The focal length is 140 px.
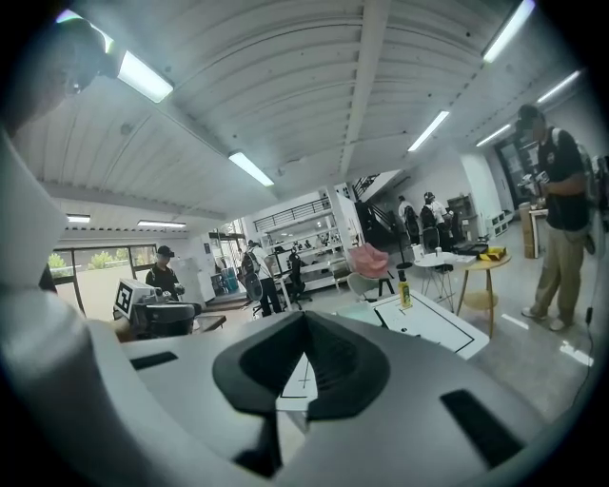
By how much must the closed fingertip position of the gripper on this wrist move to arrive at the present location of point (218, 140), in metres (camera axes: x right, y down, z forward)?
(-1.117, -1.370, 1.383)

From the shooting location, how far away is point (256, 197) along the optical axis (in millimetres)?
3623

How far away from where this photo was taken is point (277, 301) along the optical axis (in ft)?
7.890

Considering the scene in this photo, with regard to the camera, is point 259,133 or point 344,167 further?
point 344,167

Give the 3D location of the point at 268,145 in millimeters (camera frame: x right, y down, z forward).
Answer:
(-546, -1480, 1949)

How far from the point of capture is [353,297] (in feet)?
8.216

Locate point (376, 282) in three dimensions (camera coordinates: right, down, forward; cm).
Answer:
(83.3, 49.1, 152.0)

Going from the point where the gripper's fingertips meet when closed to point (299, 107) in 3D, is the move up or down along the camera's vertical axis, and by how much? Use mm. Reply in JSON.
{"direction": "up", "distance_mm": 1696}

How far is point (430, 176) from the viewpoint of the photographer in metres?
3.172

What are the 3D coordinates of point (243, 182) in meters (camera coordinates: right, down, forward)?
(-1.251, -1.200, 2.697)

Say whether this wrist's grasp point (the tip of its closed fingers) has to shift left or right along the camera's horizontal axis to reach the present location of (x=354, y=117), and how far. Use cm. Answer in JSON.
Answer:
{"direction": "right", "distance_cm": 72.7}

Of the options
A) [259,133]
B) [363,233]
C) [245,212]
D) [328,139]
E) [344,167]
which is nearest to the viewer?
[259,133]

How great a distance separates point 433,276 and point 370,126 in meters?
2.836

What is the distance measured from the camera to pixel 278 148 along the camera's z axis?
210.7 cm

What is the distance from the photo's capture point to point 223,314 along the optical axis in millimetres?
3276

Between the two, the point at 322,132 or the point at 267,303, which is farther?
the point at 267,303

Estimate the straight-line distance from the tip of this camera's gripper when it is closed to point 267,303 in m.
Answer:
2.632

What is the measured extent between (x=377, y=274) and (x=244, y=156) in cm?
296.1

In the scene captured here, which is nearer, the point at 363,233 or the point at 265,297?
the point at 265,297

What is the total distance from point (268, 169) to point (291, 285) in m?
2.367

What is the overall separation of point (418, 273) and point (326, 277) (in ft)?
7.119

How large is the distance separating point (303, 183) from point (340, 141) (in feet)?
5.330

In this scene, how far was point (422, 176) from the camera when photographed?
11.485 ft

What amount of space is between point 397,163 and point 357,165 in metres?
1.317

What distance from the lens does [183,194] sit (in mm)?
2239

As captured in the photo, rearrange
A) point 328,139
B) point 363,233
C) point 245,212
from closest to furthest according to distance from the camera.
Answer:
point 328,139 < point 245,212 < point 363,233

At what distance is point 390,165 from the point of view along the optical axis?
3457mm
